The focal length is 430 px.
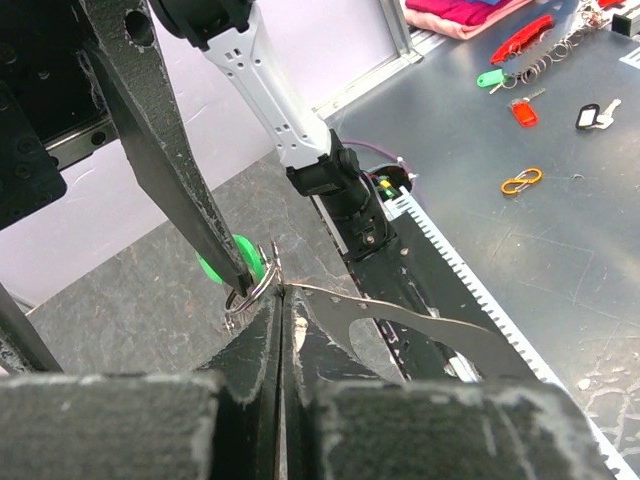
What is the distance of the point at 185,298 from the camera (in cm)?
73.0

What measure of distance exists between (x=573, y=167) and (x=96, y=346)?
2.633 feet

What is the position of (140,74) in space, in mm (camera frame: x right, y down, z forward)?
(-50, -46, 115)

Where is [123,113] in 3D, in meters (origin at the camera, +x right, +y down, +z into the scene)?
(-0.058, -0.037, 0.122)

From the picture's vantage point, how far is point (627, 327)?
0.433 m

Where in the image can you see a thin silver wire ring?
(256, 283)

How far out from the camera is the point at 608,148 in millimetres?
555

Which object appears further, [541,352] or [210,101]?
[210,101]

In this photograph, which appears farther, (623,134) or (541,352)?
(623,134)

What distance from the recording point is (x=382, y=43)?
2.779 ft

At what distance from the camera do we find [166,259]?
0.818 metres

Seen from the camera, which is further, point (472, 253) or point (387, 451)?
point (472, 253)

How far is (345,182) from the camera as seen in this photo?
0.576m

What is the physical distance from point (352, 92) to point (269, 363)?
83.8 centimetres

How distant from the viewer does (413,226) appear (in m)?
0.611

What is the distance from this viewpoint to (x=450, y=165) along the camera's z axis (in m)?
0.650

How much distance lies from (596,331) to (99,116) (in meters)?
0.474

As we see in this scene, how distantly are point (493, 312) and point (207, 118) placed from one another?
2.023ft
